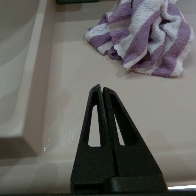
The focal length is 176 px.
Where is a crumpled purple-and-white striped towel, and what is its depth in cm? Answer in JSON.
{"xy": [144, 41], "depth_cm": 24.2}
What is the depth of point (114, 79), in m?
0.276
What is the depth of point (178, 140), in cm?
21.2
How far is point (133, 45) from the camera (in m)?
0.249
